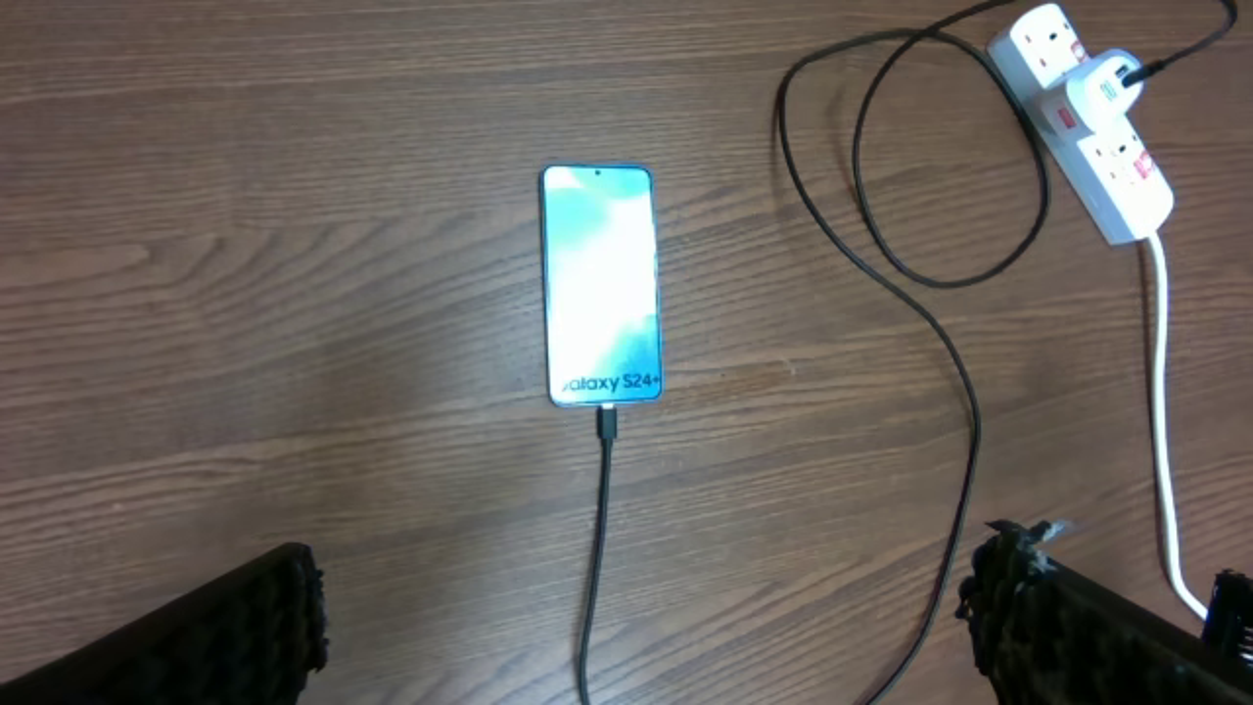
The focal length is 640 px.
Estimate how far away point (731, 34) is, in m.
0.462
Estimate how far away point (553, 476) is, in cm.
41.5
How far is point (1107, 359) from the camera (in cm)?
53.5
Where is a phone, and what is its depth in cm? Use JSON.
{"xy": [602, 284], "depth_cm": 42.1}
